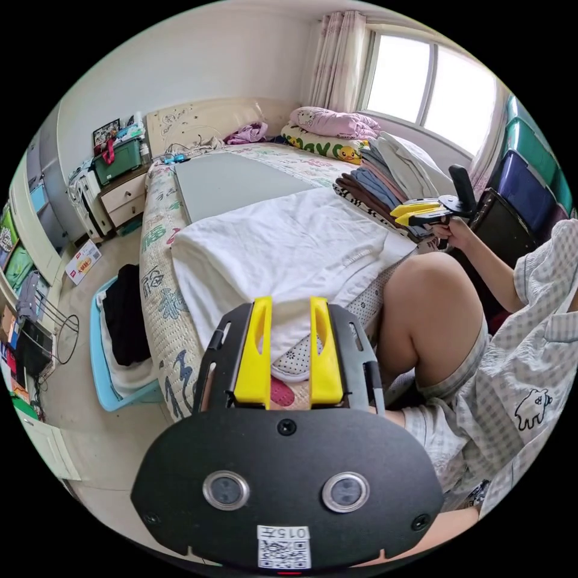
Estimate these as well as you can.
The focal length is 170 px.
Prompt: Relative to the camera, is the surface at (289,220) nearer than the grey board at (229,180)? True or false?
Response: True.

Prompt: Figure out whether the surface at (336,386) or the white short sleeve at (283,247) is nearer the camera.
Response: Should be the surface at (336,386).

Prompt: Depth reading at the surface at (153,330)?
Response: About 25.4 cm.

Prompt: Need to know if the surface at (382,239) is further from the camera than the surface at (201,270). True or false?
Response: True.

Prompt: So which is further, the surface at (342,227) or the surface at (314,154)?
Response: It's the surface at (314,154).

